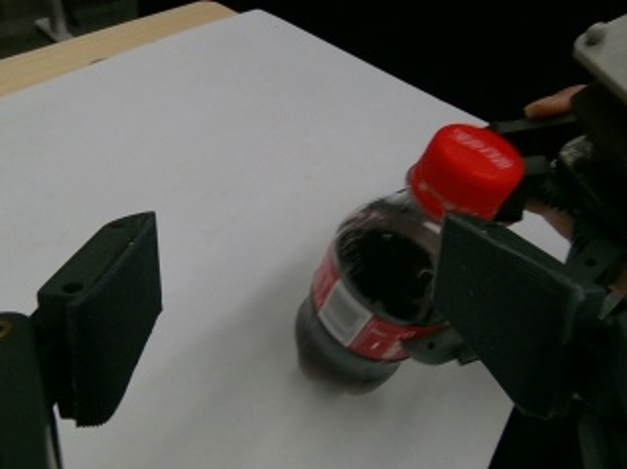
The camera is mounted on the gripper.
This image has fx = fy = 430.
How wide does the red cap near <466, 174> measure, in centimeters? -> About 2.9 centimeters
